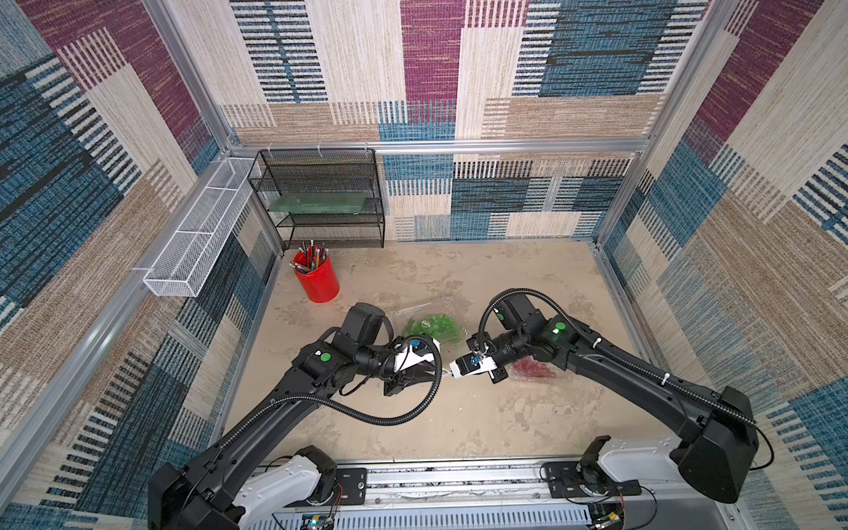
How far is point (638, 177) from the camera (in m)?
1.04
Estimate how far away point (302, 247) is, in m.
1.00
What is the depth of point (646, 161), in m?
0.99
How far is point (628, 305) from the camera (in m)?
1.11
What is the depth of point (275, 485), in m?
0.54
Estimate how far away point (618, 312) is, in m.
1.05
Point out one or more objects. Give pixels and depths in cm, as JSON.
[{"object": "black wire mesh shelf", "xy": [309, 195], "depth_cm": 109.2}, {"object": "green tray on shelf", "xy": [294, 202], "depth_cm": 100.0}, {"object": "aluminium base rail", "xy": [509, 494], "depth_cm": 74.1}, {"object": "pens in cup", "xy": [311, 258], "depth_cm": 101.1}, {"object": "red pen cup", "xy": [314, 270], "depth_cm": 97.2}]
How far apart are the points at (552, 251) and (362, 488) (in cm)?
94.2
